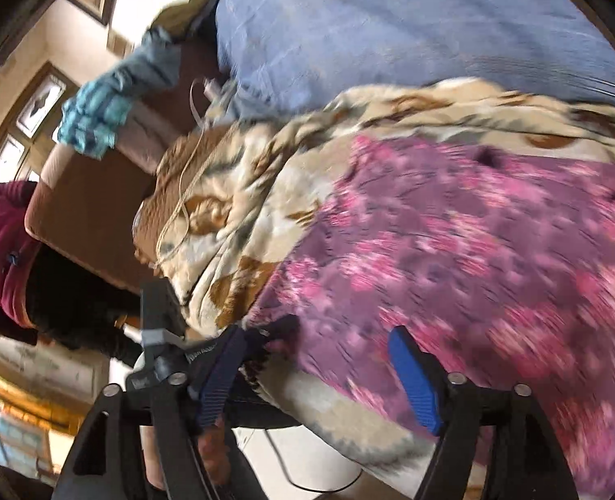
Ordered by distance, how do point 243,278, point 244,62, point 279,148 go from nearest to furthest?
1. point 243,278
2. point 279,148
3. point 244,62

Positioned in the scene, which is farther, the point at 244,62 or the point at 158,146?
the point at 158,146

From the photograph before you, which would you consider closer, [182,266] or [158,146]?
[182,266]

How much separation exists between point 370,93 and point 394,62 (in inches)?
2.96

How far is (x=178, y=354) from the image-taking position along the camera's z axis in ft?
0.52

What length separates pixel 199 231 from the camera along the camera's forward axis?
1.488 feet

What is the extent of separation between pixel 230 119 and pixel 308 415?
62.0 cm

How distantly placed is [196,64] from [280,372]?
2.749ft

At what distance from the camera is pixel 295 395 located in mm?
228

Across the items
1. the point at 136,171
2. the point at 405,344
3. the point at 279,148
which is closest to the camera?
the point at 405,344

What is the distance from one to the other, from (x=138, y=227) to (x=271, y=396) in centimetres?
49.6

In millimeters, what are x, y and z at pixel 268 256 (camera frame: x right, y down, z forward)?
(-54, 9, 344)

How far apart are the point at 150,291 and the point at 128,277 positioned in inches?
24.10

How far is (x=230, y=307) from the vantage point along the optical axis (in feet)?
1.08

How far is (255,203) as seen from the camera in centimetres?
41.9

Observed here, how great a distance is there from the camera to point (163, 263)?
45.2cm

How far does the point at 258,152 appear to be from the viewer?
0.46 meters

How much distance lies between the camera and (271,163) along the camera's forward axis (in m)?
0.43

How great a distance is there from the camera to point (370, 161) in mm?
254

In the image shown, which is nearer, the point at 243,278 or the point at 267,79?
the point at 243,278

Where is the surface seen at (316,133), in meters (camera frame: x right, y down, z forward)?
(0.015, -0.198, 0.395)

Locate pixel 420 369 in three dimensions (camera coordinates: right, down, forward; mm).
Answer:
(42, 44, 78)

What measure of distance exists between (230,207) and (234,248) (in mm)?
98
